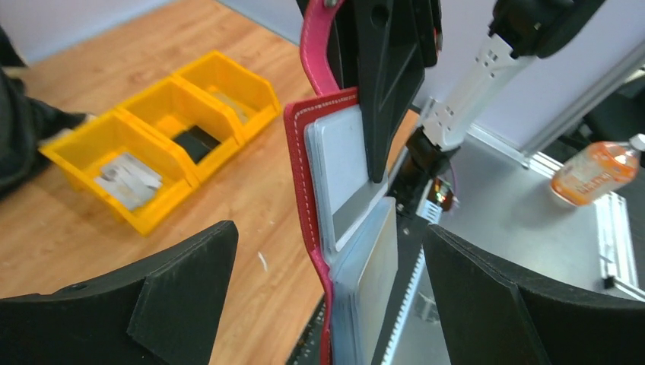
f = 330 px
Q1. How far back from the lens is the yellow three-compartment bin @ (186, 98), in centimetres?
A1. Approximately 60 cm.

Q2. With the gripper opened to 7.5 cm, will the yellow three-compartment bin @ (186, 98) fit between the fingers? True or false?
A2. False.

